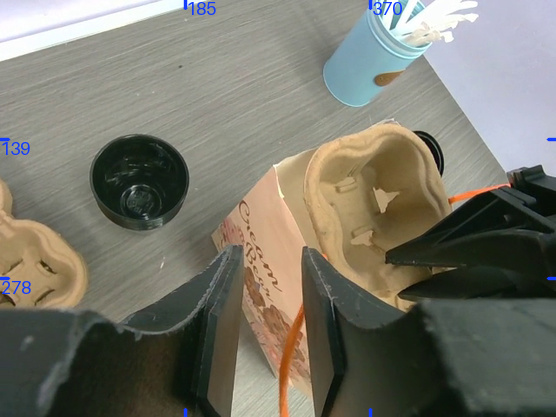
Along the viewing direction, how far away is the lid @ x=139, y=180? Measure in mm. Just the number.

404

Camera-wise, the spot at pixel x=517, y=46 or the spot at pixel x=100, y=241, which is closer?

spot at pixel x=100, y=241

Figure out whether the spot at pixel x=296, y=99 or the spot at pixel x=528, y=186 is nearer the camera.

spot at pixel x=528, y=186

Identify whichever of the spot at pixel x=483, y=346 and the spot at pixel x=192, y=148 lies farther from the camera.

spot at pixel x=192, y=148

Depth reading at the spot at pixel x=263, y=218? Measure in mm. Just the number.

267

